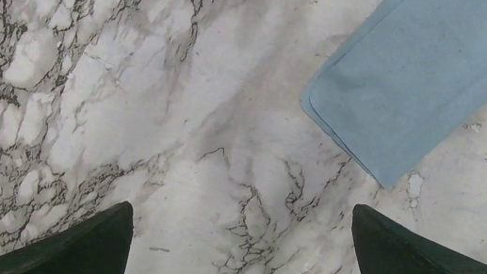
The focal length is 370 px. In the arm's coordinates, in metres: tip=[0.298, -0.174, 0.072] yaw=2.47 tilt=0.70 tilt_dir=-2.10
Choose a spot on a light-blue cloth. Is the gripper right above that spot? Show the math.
Light-blue cloth: pixel (469, 18)
Where the gripper would land: (258, 181)
Gap right in the picture ~ 0.102 m
Gap up in the picture ~ 0.084 m
Picture right, in the arm's axes = (cos(yaw), sin(yaw)) = (cos(2.47), sin(2.47)) = (-0.783, 0.622)
Picture up, in the arm's axes = (-sin(yaw), cos(yaw)) = (-0.622, -0.783)
Move = gap right * picture right + gap up * picture up = 0.102 * (-0.783, 0.622) + 0.084 * (-0.622, -0.783) = (-0.132, -0.002) m
Target = tip + move = (0.298, -0.174) + (-0.132, -0.002) = (0.166, -0.176) m
Distance to move = sqrt((-0.132)**2 + (-0.002)**2) = 0.132 m
Lined up (within 0.02 m)? 0.132 >= 0.02, so no
